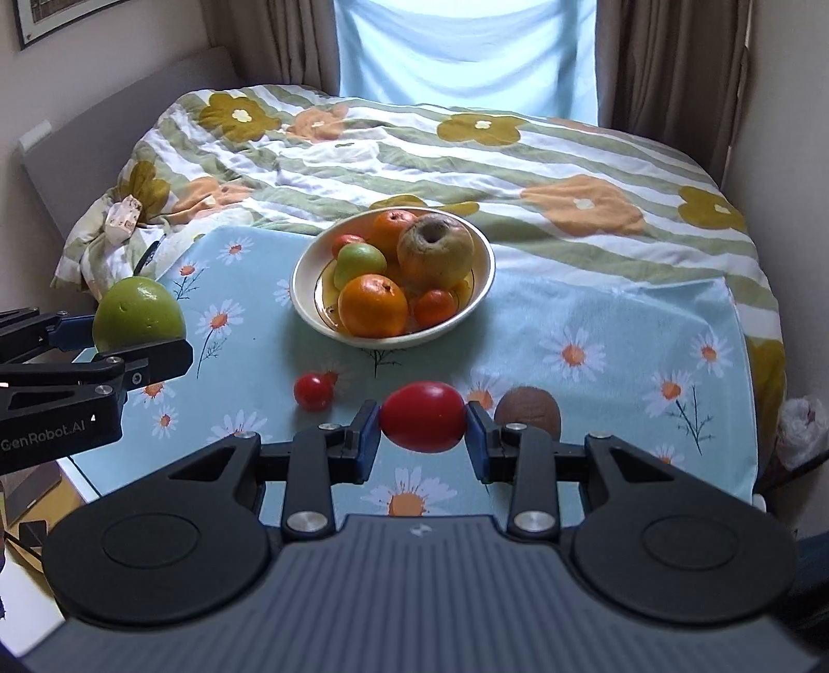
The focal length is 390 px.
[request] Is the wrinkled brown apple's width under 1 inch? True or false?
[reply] False.
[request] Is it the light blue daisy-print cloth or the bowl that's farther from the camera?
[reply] The bowl.
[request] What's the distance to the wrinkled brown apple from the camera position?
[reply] About 13.1 inches.
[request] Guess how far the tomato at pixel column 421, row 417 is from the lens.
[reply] About 5.1 inches.
